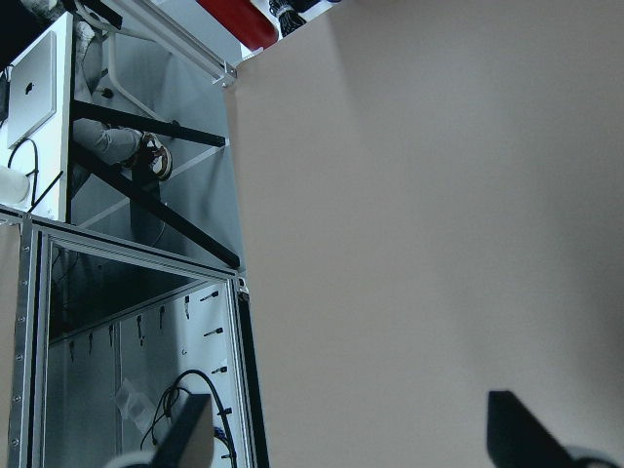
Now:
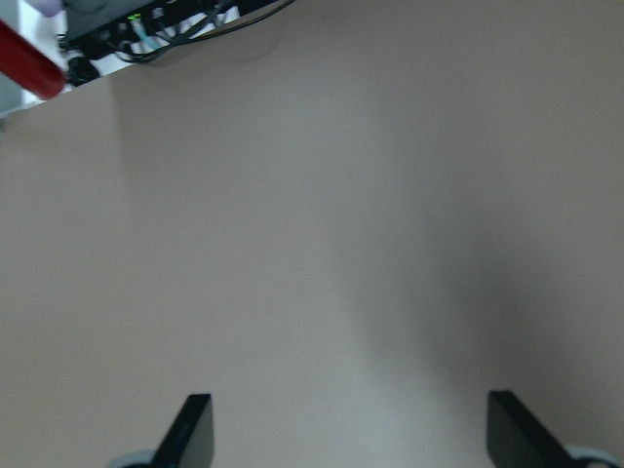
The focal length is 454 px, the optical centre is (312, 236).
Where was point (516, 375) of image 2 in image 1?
out of view
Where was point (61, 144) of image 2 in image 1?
[290, 78]
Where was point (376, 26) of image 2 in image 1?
out of view
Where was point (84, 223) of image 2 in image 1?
[319, 138]
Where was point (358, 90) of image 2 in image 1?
out of view
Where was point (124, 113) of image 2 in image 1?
[342, 41]
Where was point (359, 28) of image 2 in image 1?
out of view
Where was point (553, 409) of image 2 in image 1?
out of view
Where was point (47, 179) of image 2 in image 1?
[282, 108]
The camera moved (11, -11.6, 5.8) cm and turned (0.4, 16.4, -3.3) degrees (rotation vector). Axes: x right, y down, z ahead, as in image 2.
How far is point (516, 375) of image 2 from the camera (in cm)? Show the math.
In image 1: out of view, so can't triangulate
Depth by eye ≈ 38.6 cm
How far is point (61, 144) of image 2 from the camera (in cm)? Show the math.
In image 1: (290, 78)
Lens distortion: small
Without the rotation = (290, 78) rotated by (-0.4, -16.4, 3.3) degrees = (164, 68)
Parallax in x = 164 - 61 = 103 px
Pixels from centre = 164 - 312 = -148 px
Depth = (focal length · move right - pixels from centre · move ahead) / parallax = (454 · 11 - (-148) · 5.8) / 103 = (4994 - (-858.4)) / 103 = 5852.4 / 103 = 56.8 cm
